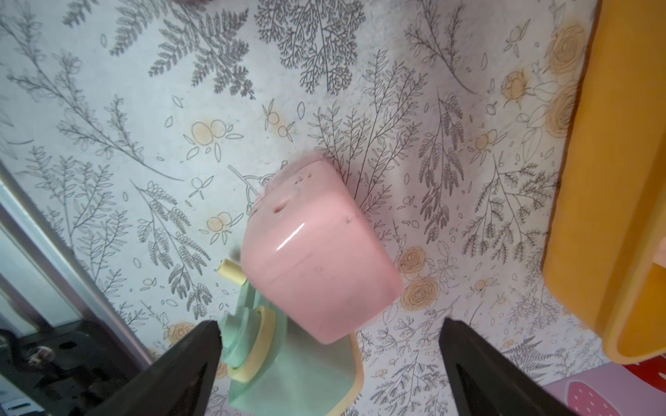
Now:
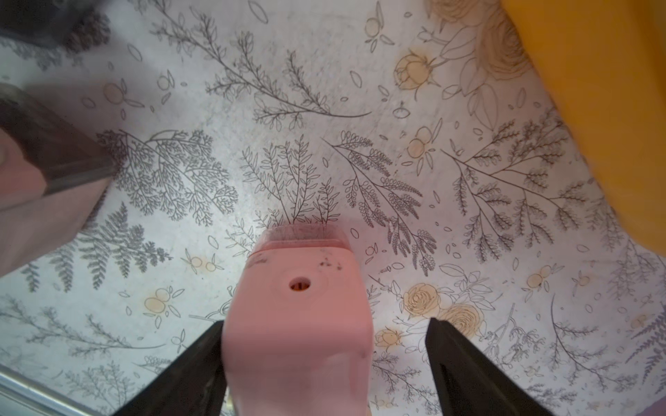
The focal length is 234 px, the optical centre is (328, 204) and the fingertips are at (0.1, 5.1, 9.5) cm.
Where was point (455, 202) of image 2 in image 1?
[476, 198]
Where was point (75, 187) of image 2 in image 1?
out of view
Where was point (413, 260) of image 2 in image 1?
[427, 226]
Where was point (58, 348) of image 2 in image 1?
[48, 111]
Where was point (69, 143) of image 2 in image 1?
out of view
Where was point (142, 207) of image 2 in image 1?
[262, 28]
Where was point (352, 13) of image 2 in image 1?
[513, 13]
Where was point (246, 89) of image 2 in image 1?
[416, 3]
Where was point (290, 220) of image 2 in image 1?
[372, 136]
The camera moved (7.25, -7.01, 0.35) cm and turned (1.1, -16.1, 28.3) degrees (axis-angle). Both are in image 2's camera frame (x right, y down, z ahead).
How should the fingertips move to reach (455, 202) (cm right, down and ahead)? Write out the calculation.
Same point in image 1: (476, 198)
Lens distortion: small
Corrected for the turn = (476, 198) rotated by (-1.1, 16.1, -28.3) degrees = (560, 96)
Shift in y = 96 - 202 = -106 px
Pixels from centre = 96 - 204 = -108 px
Depth = (focal length · move down - pixels from centre · move ahead) / shift = (234 · (-7.01) - (-108) · 0.35) / (-106) = (-1640.34 - (-37.8)) / (-106) = -1602.54 / (-106) = 15.1 cm
Right of the camera = (x - centre x) · depth / focal length = (455 - 328) · 15.1 / 234 = 8.2 cm
Down from the camera = (y - centre y) · depth / focal length = (202 - 204) · 15.1 / 234 = -0.1 cm
Offset = (right, down, depth) - fingertips = (8.2, -0.1, 15.1) - (0.1, 5.1, 9.5) = (8.1, -5.2, 5.6) cm
Between the fingers? no
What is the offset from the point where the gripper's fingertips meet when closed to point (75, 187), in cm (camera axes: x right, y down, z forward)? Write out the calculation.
Same point in image 1: out of view, so can't triangulate
Depth by eye ≈ 10.5 cm
Right of the camera = (x - centre x) · depth / focal length = (75 - 328) · 10.5 / 234 = -11.4 cm
Down from the camera = (y - centre y) · depth / focal length = (187 - 204) · 10.5 / 234 = -0.8 cm
Offset = (right, down, depth) - fingertips = (-11.4, -0.8, 10.5) - (0.1, 5.1, 9.5) = (-11.5, -5.9, 1.0) cm
Between the fingers? no
